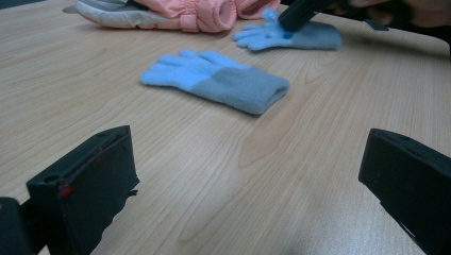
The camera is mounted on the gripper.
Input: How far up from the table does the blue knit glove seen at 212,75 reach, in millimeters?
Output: 16mm
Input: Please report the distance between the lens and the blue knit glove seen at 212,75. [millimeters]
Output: 211mm
